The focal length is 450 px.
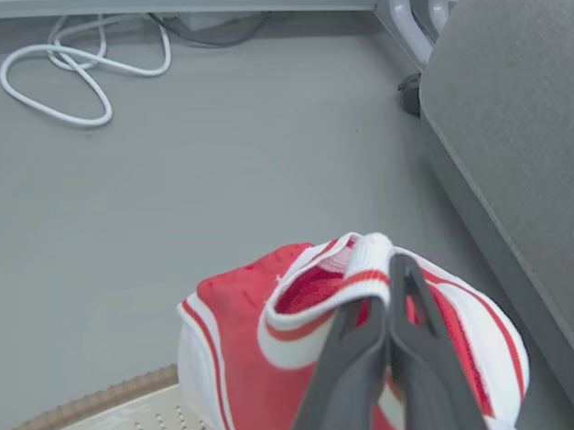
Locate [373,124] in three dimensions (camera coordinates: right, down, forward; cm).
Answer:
(12.6, -13.2, 64.9)

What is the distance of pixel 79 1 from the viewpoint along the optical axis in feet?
1.961

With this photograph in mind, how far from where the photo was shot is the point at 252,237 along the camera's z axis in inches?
20.52

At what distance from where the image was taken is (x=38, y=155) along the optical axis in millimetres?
558

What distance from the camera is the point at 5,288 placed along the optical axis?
1.531 feet

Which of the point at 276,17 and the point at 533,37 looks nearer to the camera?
the point at 533,37

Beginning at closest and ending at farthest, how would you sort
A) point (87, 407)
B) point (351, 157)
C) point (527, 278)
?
point (87, 407) < point (527, 278) < point (351, 157)

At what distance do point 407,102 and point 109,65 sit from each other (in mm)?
404

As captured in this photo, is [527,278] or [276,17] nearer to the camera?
[527,278]

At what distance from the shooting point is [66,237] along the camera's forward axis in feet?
1.648

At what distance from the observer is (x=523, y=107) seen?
354mm

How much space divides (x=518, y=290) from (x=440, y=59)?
0.847ft

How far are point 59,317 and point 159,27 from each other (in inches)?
17.08

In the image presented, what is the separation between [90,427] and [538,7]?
1.412 ft

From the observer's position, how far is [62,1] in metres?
0.591

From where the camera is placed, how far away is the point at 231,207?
54.2 centimetres

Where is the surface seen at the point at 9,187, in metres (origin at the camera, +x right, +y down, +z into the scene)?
(-0.277, -0.027, 0.530)
